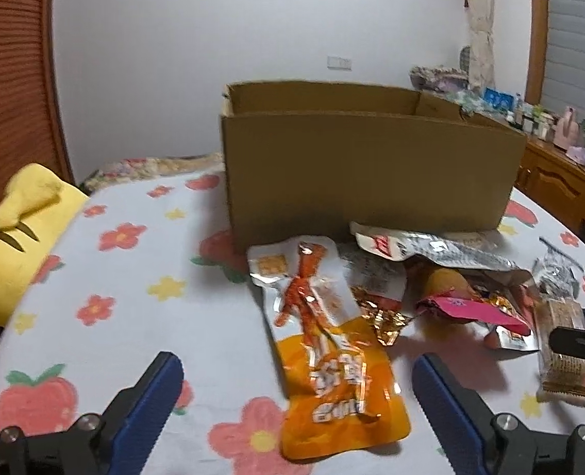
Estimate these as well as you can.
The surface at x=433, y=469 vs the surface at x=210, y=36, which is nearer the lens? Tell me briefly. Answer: Should be the surface at x=433, y=469.
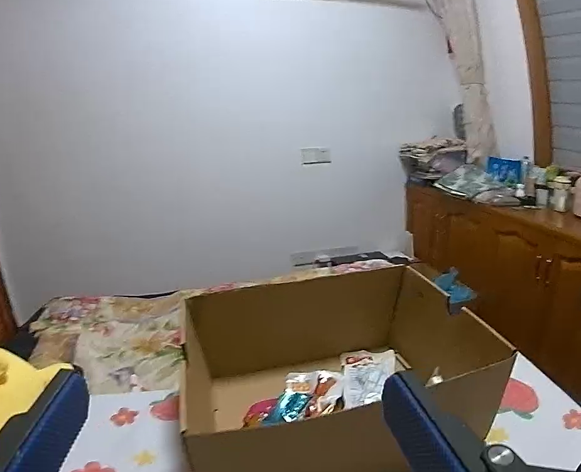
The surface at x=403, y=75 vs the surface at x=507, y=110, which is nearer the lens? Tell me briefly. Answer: Should be the surface at x=507, y=110.
